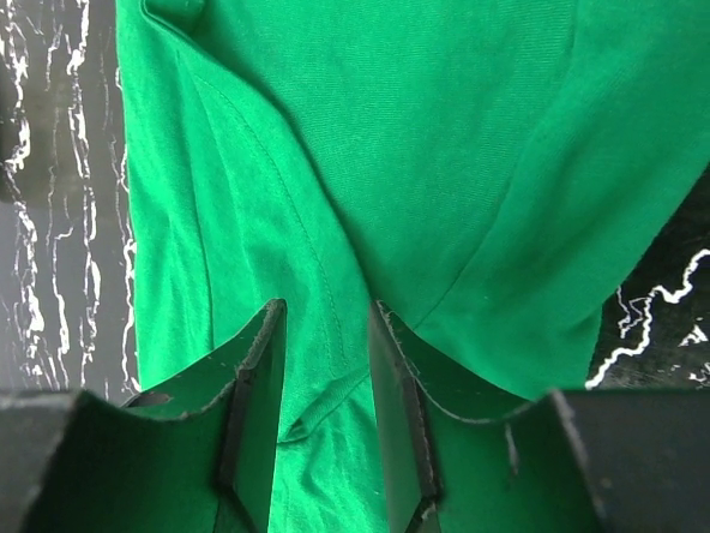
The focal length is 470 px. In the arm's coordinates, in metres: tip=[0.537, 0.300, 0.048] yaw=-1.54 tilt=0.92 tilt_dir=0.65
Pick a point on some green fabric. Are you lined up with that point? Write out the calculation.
Green fabric: at (461, 142)
Going straight down, the gripper lands at: (361, 297)
Offset right in the picture ~ 0.034 m
Offset up in the picture ~ 0.052 m
Picture right, in the arm's axes = (cos(yaw), sin(yaw)) = (cos(-1.54), sin(-1.54)) = (0.031, -1.000)
Picture up, in the arm's axes = (-sin(yaw), cos(yaw)) = (1.000, 0.031)
Move = offset right * picture right + offset up * picture up = 0.034 * (0.031, -1.000) + 0.052 * (1.000, 0.031) = (0.053, -0.032) m
Target = tip + move = (0.537, 0.300) + (0.053, -0.032) = (0.590, 0.268) m
Distance to move = sqrt(0.053**2 + (-0.032)**2) = 0.062 m
Lined up (within 0.02 m)? 0.062 >= 0.02, so no
